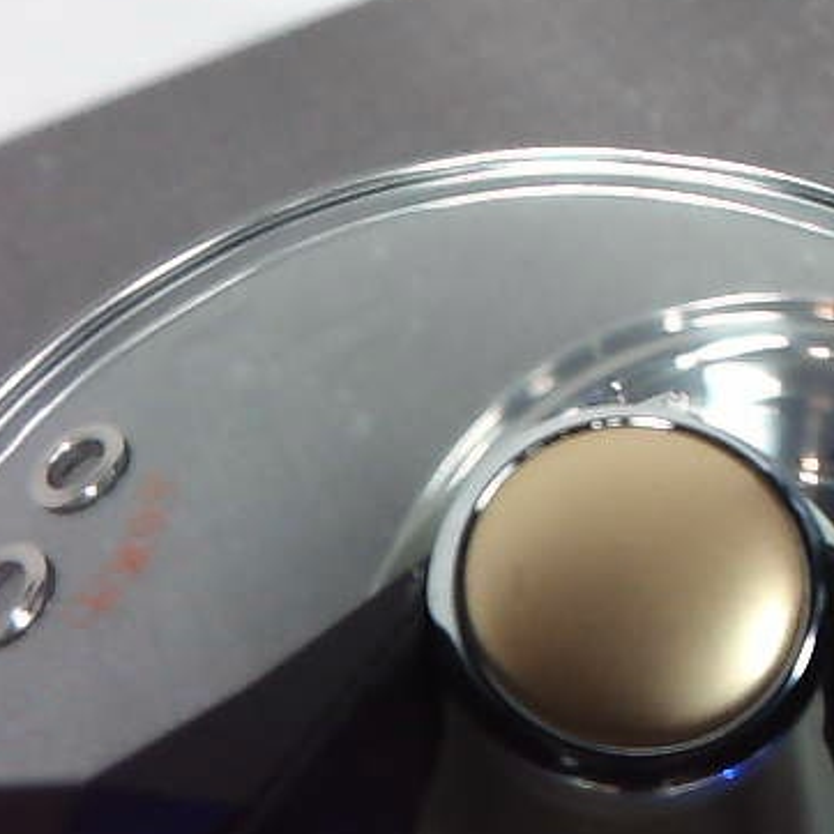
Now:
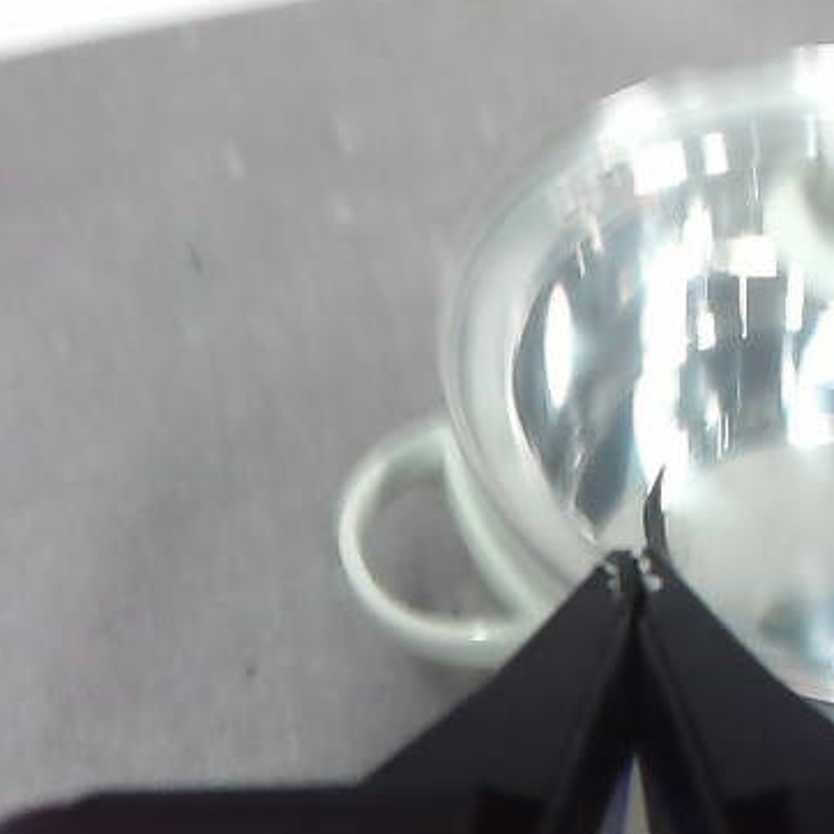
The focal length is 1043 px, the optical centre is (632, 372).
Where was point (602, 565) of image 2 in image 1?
on the gripper
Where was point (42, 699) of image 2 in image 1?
out of view
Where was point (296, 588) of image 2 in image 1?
hidden
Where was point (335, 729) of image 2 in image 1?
out of view
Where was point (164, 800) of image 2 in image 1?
on the gripper
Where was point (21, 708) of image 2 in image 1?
out of view
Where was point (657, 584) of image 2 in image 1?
on the gripper
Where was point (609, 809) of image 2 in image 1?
on the gripper
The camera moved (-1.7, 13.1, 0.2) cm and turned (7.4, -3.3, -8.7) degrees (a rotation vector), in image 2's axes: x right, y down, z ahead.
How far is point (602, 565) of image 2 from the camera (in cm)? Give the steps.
Same point in image 1: it moves with the camera, so can't triangulate
Depth ≈ 12.4 cm
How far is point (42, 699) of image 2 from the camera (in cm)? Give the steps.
Same point in image 1: out of view, so can't triangulate
Depth ≈ 36.6 cm
